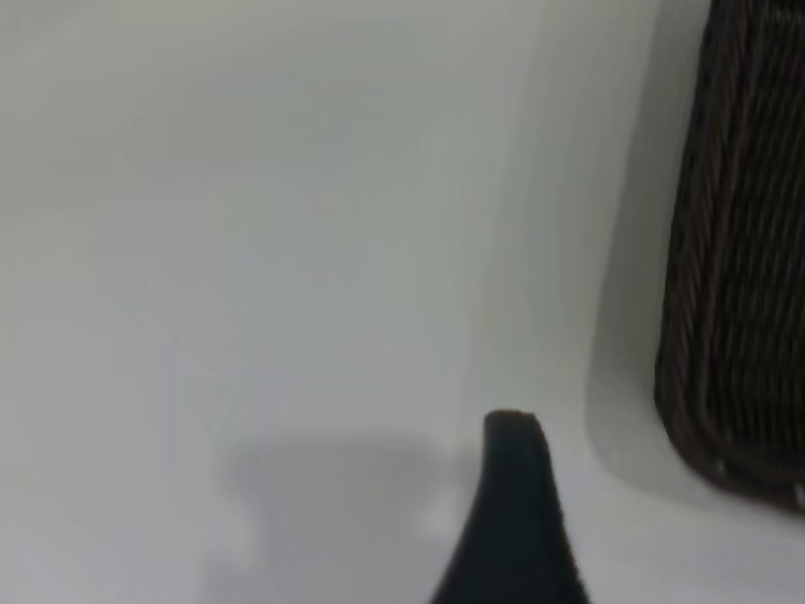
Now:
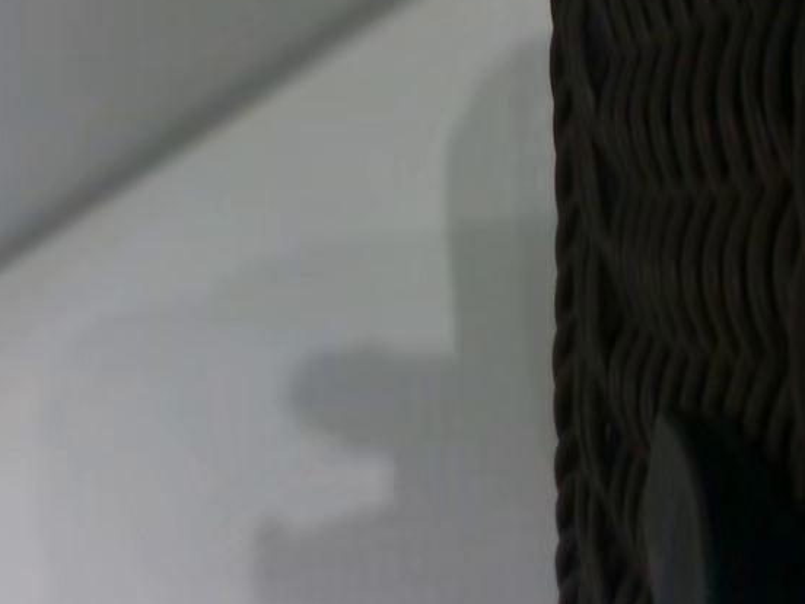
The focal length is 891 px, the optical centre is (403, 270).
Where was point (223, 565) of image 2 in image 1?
[377, 81]
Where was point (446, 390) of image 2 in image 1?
[548, 28]
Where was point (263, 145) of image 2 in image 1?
out of view
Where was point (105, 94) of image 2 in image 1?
out of view
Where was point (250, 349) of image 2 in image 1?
out of view
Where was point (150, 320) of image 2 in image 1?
out of view
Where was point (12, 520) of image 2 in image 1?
[256, 14]
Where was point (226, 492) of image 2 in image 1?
[392, 42]
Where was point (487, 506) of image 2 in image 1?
[550, 102]
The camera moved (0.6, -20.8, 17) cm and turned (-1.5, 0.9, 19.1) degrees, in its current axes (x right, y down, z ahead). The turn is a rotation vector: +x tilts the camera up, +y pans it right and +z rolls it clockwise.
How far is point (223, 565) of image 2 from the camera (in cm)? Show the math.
In image 1: (377, 81)
Lens distortion: small
With the camera's turn undone = (377, 81) rotated by (1.5, -0.9, -19.1) degrees = (298, 78)
Parallax in y = 78 - 565 = -487 px
Pixels from centre = 78 - 270 = -192 px
Depth = (focal length × move down - pixels from centre × move ahead) / parallax = (891 × (-20.8) - (-192) × 17) / (-487) = (-18532.8 - (-3264)) / (-487) = -15268.8 / (-487) = 31.4 cm
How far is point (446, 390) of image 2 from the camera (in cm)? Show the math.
In image 1: (548, 28)
Lens distortion: small
With the camera's turn undone = (548, 28) rotated by (1.5, -0.9, -19.1) degrees = (444, -29)
Parallax in y = -29 - 390 = -419 px
Pixels from centre = -29 - 270 = -299 px
Depth = (focal length × move down - pixels from centre × move ahead) / parallax = (891 × (-20.8) - (-299) × 17) / (-419) = (-18532.8 - (-5083)) / (-419) = -13449.8 / (-419) = 32.1 cm
